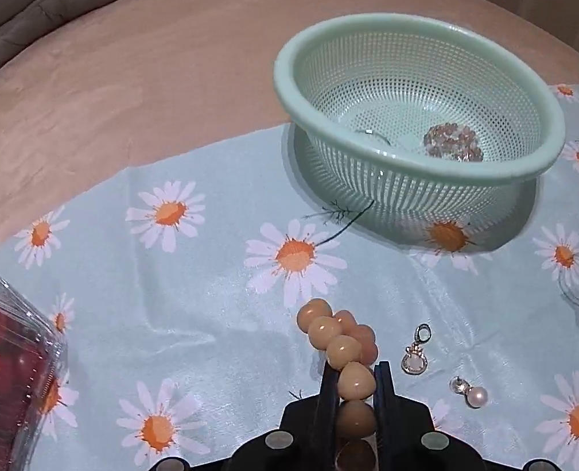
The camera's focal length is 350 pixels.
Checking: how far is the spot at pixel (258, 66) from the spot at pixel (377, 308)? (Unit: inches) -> It comes to 11.8 in.
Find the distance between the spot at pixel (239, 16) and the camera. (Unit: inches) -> The camera is 19.6 in from the spot at pixel (239, 16).
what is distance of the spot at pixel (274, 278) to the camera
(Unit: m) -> The depth is 0.213 m.
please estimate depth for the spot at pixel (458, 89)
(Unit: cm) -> Its depth is about 29.2 cm.
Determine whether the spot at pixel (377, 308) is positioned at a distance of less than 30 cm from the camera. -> yes
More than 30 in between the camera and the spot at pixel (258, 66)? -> no
